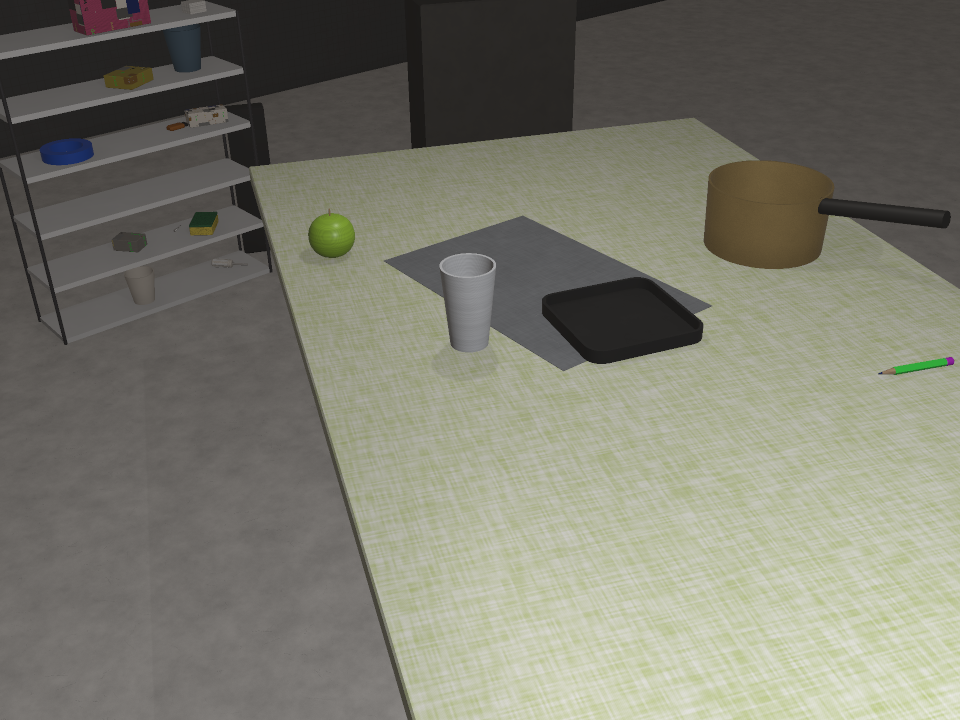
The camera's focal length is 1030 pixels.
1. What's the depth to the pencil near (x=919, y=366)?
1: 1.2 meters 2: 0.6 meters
1
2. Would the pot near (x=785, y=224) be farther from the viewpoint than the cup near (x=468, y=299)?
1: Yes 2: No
1
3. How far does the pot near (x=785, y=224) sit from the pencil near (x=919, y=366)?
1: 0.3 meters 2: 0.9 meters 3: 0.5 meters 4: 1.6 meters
1
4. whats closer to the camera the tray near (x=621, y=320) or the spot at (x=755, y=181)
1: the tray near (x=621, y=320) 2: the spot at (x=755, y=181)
1
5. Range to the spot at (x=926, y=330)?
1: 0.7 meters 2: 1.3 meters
2
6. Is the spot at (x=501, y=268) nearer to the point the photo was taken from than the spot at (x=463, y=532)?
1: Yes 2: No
2
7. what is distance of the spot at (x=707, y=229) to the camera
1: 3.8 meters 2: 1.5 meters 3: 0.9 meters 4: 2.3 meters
2
